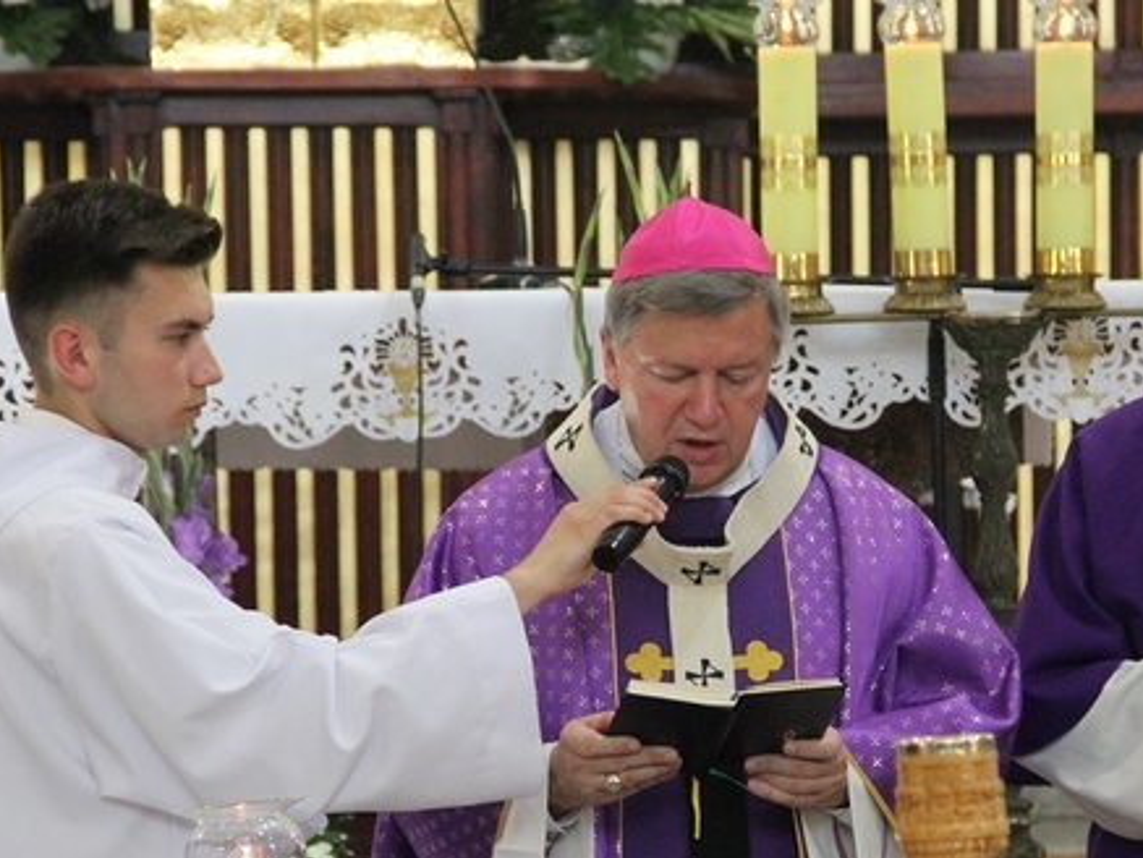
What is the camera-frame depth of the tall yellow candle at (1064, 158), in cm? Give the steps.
Opposite edges: (1063, 42), (1065, 271)
Actual span across the view ~ 36.3 cm
Span in the image = sqrt((1065 - 1063)**2 + (271 - 42)**2) = 229 px
Focal length ~ 5450 px
Depth = focal length * actual span / span in the image = 5450 * 36.3 / 229 = 863.9 cm
